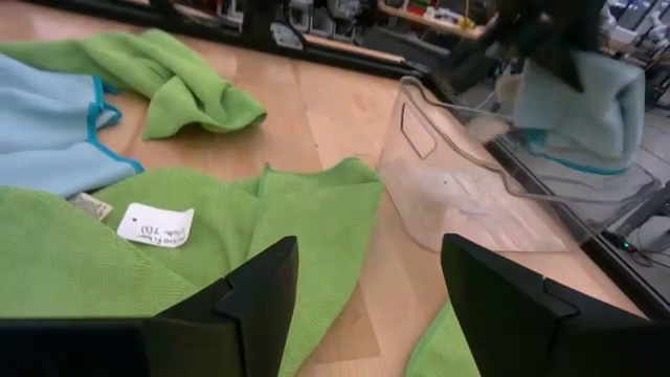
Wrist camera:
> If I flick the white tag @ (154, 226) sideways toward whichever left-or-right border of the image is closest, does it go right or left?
left
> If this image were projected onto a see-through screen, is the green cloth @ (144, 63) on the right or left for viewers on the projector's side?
left
